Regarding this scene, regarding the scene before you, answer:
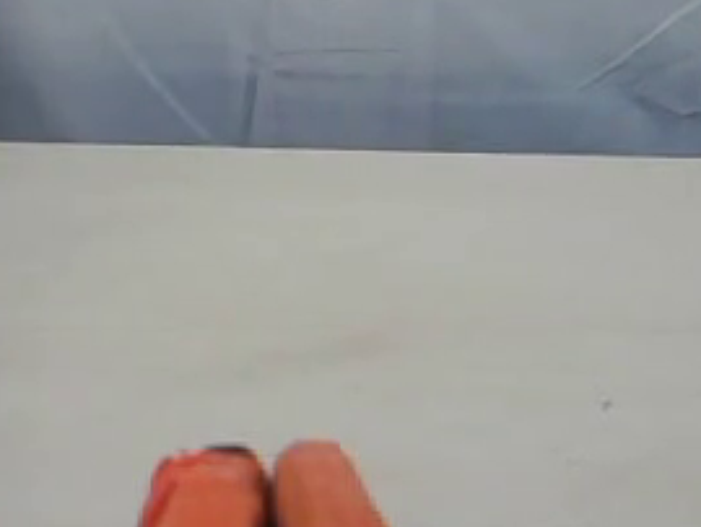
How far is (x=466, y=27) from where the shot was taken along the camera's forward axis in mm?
739

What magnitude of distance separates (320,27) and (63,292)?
0.267 meters

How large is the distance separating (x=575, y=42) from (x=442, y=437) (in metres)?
0.344

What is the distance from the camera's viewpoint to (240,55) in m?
0.756

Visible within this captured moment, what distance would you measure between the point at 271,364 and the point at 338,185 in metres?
0.169

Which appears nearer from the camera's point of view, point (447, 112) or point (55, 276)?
point (55, 276)

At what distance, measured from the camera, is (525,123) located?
766 millimetres

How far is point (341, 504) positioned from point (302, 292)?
452 millimetres

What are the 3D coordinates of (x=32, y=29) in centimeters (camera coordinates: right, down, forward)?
(-19.2, -14.1, 75.6)

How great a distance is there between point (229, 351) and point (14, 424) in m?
0.091

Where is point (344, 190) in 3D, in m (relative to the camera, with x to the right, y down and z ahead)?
(-0.003, -0.037, 0.647)

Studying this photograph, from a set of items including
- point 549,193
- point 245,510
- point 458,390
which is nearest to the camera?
point 245,510

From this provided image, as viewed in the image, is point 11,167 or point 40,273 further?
point 11,167

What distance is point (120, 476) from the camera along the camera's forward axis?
0.444 meters

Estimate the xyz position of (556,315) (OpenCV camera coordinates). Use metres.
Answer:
(0.086, 0.021, 0.544)

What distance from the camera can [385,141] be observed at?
77.7cm

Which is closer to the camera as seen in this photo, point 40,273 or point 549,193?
point 40,273

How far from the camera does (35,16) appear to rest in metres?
0.752

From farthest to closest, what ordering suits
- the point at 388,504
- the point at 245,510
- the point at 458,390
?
the point at 458,390
the point at 388,504
the point at 245,510

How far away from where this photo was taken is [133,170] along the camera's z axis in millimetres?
667

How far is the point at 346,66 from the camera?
755 millimetres

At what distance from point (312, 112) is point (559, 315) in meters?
0.276

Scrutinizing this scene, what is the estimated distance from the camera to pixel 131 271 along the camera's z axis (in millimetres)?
569
